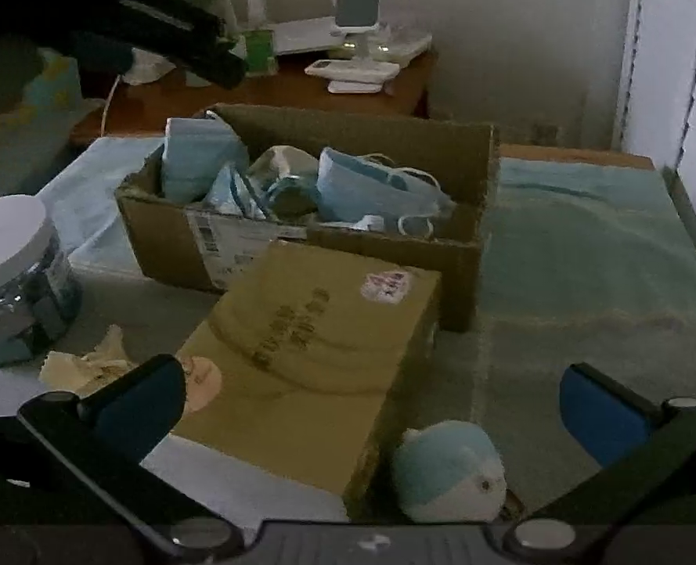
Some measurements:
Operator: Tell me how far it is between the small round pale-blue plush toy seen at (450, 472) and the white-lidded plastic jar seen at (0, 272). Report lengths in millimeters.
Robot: 264 mm.
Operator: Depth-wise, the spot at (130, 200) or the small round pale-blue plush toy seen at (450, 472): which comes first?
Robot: The small round pale-blue plush toy seen at (450, 472).
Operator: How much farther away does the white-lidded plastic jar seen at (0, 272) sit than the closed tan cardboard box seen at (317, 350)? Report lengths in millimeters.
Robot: 55 mm.
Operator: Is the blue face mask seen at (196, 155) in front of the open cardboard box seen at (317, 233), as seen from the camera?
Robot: No.
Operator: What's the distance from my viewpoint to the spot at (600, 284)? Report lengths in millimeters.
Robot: 340 mm.
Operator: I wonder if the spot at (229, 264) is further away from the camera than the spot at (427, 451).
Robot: Yes.
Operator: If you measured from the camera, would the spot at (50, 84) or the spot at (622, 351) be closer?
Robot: The spot at (622, 351).
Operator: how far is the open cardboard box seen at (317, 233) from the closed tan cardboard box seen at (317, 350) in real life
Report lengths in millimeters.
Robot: 85 mm.
